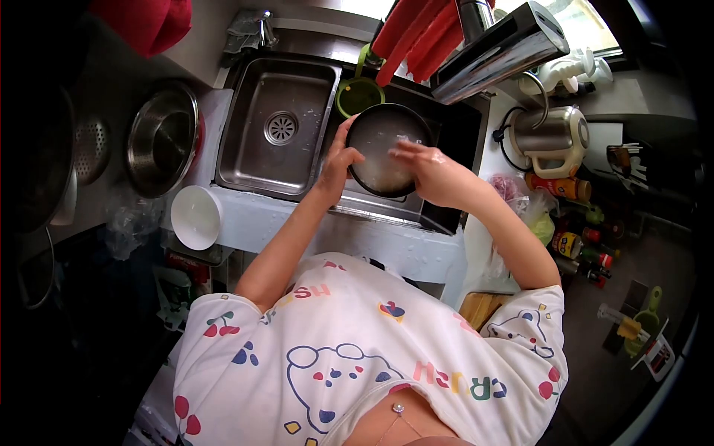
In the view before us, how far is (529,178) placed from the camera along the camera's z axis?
56.3 centimetres

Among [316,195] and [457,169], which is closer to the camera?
[457,169]

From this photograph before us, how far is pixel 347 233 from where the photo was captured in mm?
527

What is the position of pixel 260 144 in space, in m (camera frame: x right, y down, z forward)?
(-0.278, -0.213, 0.553)

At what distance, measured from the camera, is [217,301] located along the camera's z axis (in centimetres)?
25.6

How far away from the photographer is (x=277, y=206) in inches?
19.26

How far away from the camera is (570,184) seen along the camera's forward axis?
0.405 meters

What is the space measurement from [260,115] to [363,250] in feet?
1.500

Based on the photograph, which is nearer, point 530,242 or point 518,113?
point 530,242

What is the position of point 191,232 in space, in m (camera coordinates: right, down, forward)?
(-0.382, 0.024, 0.406)

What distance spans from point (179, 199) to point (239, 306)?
1.069ft

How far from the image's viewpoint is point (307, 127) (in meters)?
0.555

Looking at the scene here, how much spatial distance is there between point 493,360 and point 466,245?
420 mm

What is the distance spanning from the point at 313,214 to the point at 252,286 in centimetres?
15.0

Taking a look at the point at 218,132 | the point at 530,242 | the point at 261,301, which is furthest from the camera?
the point at 218,132

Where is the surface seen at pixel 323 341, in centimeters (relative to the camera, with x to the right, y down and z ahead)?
(-4.1, 12.5, 21.5)

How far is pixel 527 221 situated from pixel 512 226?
339 millimetres

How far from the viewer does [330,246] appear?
528mm

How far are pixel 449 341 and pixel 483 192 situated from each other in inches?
7.53

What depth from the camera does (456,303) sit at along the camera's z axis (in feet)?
2.077

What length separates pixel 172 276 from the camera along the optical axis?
2.197 feet

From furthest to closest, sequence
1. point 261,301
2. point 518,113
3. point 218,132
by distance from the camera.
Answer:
1. point 518,113
2. point 218,132
3. point 261,301

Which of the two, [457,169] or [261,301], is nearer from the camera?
[457,169]
